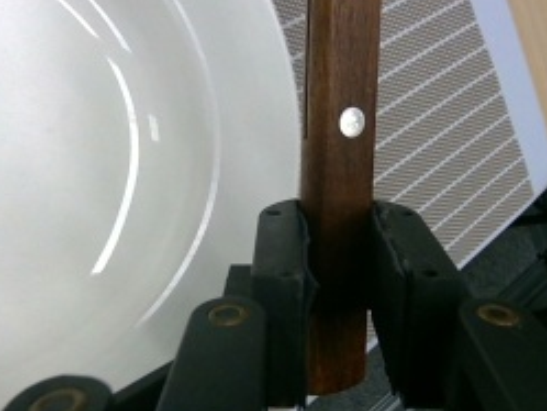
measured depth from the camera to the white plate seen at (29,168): 0.151 meters
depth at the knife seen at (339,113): 0.089 meters
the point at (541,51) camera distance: 0.289 meters
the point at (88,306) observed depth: 0.150 meters
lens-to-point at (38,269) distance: 0.151 meters
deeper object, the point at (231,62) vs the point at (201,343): the point at (231,62)
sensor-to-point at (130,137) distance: 0.156 meters
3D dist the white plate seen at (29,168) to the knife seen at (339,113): 0.108 meters
